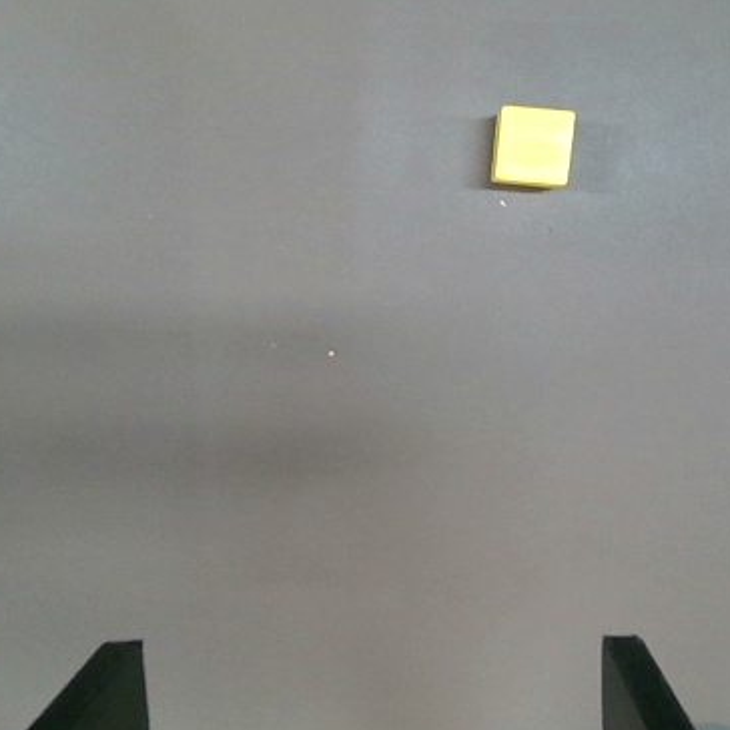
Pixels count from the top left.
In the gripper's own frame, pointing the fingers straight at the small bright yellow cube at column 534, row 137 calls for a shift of 9 centimetres right and 17 centimetres up.
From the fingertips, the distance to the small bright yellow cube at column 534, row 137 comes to 42 centimetres.
